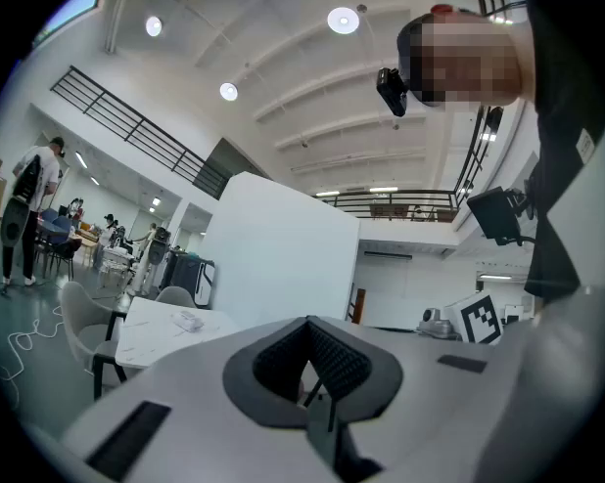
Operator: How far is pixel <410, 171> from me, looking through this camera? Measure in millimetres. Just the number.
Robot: 5026
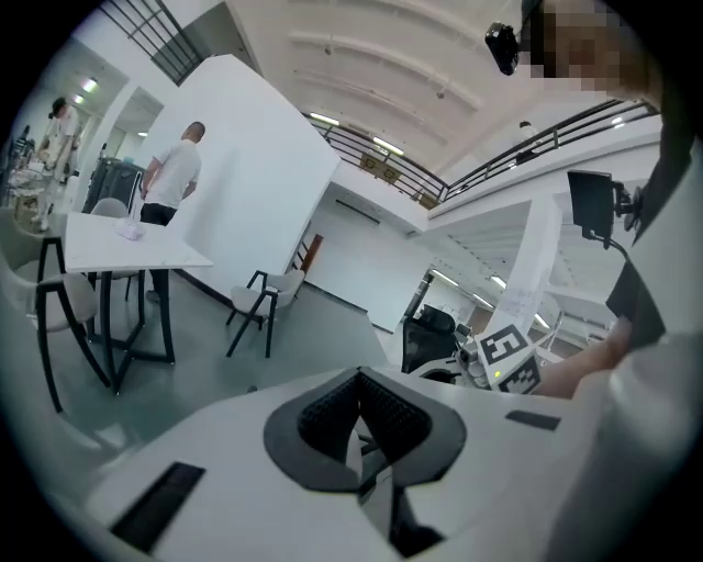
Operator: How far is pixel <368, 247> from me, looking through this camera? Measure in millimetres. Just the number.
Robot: 4237
